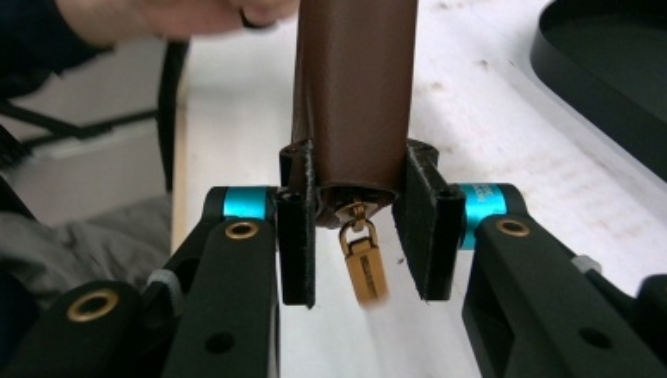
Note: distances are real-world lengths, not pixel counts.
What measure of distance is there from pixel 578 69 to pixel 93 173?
1.553 meters

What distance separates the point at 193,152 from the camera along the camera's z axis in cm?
29.4

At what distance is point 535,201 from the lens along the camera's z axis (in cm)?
22.1

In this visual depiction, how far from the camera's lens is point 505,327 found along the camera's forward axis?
0.247ft

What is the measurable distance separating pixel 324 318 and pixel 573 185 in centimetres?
16.5

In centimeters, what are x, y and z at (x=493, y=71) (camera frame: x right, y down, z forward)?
(13.2, -9.7, 31.1)

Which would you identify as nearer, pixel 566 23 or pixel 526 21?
pixel 566 23

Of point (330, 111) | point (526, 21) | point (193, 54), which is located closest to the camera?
point (330, 111)

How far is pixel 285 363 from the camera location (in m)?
0.178

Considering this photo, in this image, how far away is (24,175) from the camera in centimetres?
143.3

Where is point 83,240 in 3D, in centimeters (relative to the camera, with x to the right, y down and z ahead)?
(-23.4, 4.8, 34.3)

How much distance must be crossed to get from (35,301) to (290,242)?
338 millimetres

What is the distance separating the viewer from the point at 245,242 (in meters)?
0.070

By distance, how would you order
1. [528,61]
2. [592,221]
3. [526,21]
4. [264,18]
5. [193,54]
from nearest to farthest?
[592,221] → [264,18] → [528,61] → [526,21] → [193,54]

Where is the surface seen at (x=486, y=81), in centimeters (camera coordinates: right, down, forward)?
(12.3, -8.6, 30.3)

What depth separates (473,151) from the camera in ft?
0.833

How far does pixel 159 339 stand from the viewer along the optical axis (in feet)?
0.192

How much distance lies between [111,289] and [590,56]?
36.7 cm

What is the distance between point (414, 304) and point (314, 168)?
0.390 feet

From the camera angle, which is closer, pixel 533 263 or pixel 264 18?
pixel 533 263

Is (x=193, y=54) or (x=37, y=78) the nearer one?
(x=37, y=78)

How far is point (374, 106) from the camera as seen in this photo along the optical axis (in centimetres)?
10.1

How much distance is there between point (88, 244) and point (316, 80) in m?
0.339
